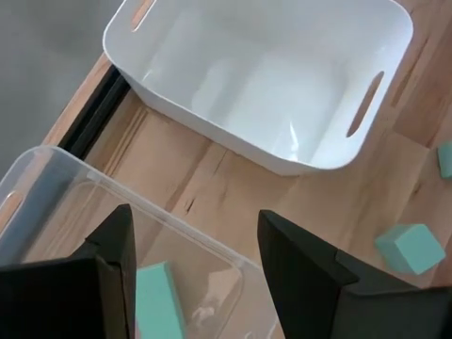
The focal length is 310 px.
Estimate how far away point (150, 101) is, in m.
0.271
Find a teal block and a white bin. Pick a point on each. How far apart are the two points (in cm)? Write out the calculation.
Teal block: pixel (409, 246), depth ≈ 23.4 cm
White bin: pixel (264, 71), depth ≈ 29.6 cm
Difference across the image ≈ 18.5 cm
Depth difference = 29.6 − 23.4 = 6.2 cm
Distance = √(difference across the image² + depth difference²) = √(18.5² + 6.2²) = 19.5 cm
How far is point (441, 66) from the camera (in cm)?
29.5
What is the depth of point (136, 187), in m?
0.280
